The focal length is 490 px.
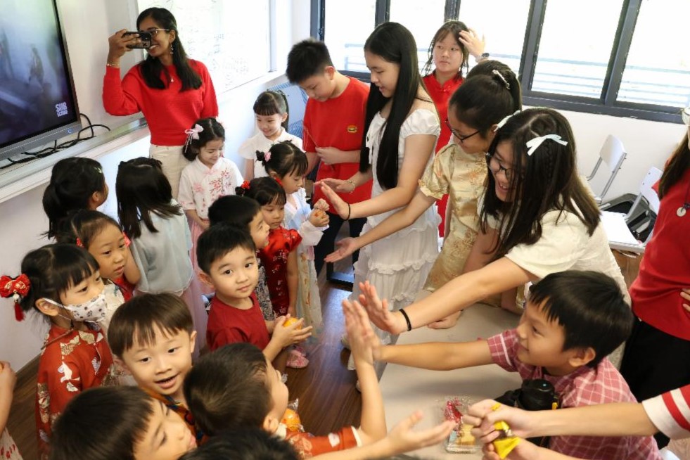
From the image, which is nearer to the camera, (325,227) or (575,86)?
(325,227)

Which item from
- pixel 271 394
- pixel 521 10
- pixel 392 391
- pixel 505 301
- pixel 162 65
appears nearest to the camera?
pixel 271 394

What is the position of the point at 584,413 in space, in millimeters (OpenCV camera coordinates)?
(514, 393, 1056)

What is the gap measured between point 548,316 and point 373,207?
889 mm

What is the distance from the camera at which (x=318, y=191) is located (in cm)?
254

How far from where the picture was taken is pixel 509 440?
1009mm

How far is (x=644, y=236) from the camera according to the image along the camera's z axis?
3.79m

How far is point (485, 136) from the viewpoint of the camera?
1591 millimetres

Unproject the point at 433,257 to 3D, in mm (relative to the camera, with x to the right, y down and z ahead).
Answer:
(381, 119, 2117)

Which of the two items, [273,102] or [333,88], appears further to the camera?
[273,102]

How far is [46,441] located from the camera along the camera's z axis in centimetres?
150

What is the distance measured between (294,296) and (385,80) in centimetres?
102

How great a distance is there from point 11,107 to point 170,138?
2.64 ft

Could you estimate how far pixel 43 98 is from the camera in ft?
7.48

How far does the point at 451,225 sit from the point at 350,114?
87 centimetres

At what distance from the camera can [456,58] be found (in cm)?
319

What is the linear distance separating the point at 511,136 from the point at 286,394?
904 millimetres

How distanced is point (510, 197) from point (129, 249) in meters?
1.47

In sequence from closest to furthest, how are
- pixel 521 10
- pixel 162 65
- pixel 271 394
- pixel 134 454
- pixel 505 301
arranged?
pixel 134 454, pixel 271 394, pixel 505 301, pixel 162 65, pixel 521 10

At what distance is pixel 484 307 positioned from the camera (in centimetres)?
173

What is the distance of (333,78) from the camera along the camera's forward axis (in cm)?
232

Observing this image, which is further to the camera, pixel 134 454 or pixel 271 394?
pixel 271 394

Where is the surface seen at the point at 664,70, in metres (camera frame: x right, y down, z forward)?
(2.88, -1.43, 4.43)
